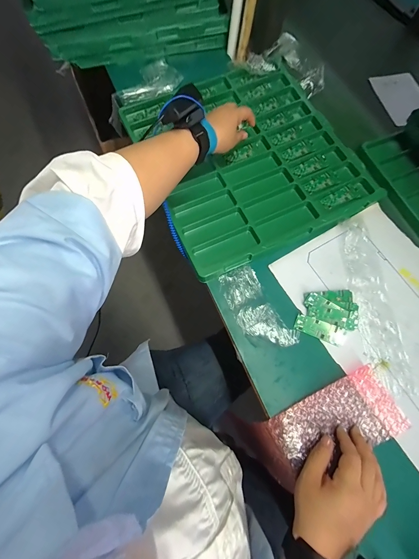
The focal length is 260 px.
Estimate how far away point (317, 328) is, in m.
0.401
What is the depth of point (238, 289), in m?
0.422
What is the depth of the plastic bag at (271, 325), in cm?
40.1
